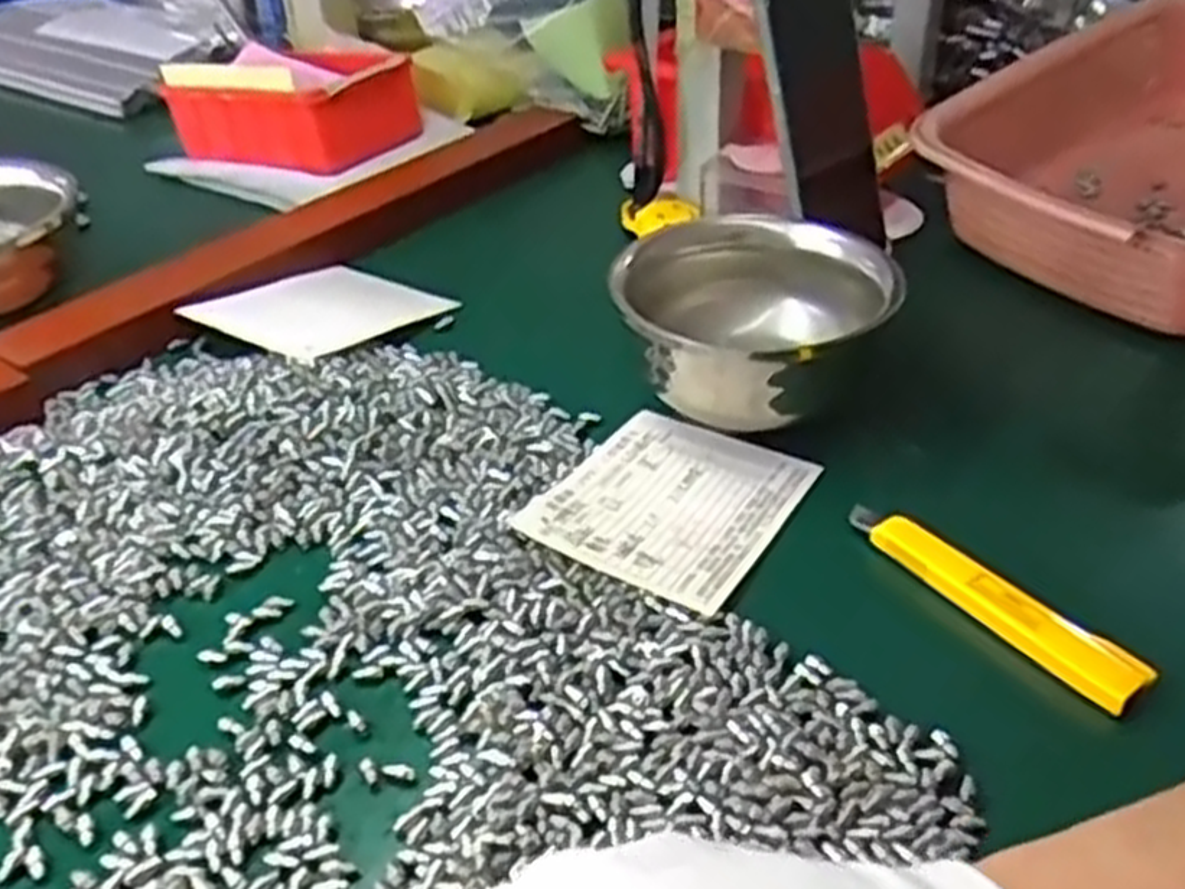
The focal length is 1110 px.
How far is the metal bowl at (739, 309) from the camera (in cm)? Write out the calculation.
Endpoints: (608, 288), (906, 288)
True size ≈ 13.6 cm
Apparent size = 906 − 608 = 298 px
Depth = focal length × true size ÷ apparent size = 1110 × 13.6 ÷ 298 = 50.7 cm
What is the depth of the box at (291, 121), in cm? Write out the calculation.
Endpoints: (173, 124), (419, 106)
True size ≈ 16.1 cm
Apparent size = √((419 − 173)² + (124 − 106)²) = 247 px
Depth = focal length × true size ÷ apparent size = 1110 × 16.1 ÷ 247 = 72.4 cm
